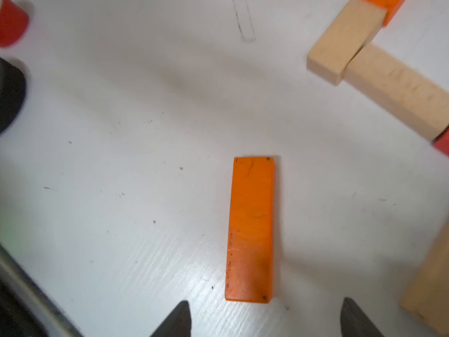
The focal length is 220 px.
> For the log: distance between the plain beige block located at x=401, y=90 and the orange plank located at x=249, y=255 in centimeters? Roughly is fine. Number only.
14
> I'm about to grab the orange plank located at x=249, y=255. How wide is it in centimeters? Roughly is fine. Number only.
3
> the depth at the plain beige block located at x=401, y=90 in centimeters? Roughly is fine. Number only.
15
